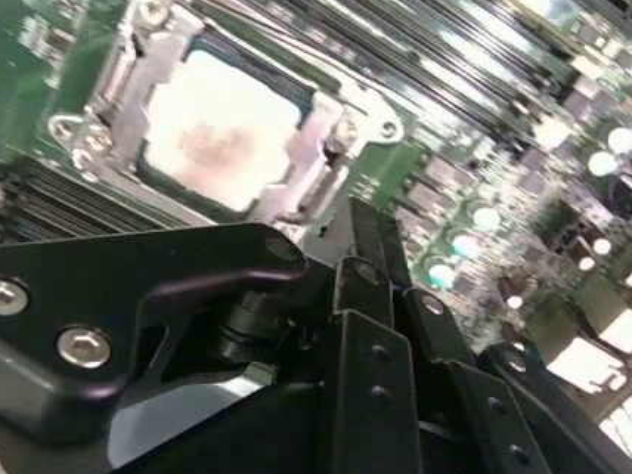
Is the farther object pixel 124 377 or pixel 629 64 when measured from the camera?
pixel 629 64

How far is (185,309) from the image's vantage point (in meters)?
0.093

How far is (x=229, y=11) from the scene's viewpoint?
0.182 meters

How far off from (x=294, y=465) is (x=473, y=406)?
33mm

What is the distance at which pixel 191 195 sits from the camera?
0.205 meters

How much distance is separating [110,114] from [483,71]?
0.122m

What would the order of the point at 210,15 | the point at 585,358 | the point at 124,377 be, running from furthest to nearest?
1. the point at 585,358
2. the point at 210,15
3. the point at 124,377

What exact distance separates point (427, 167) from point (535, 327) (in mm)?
82

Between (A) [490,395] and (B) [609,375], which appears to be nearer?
(A) [490,395]

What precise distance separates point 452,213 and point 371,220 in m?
0.071

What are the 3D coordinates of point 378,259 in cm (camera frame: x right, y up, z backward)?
(1.4, -0.5, -13.4)

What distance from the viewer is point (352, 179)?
0.683 ft

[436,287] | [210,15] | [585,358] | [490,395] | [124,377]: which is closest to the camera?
[124,377]

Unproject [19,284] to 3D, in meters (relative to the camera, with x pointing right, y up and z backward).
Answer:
(-0.038, -0.006, -0.074)

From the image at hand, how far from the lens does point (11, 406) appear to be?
0.066 m

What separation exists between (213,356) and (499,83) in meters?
0.135

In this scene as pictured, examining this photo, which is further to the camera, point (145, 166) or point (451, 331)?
point (145, 166)

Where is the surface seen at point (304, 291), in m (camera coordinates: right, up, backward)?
(-0.002, -0.011, -0.113)

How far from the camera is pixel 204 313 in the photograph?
10.6 cm

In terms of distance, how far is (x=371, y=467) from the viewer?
0.221 feet

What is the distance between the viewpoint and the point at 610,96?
194mm

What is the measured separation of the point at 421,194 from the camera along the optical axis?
0.203 m
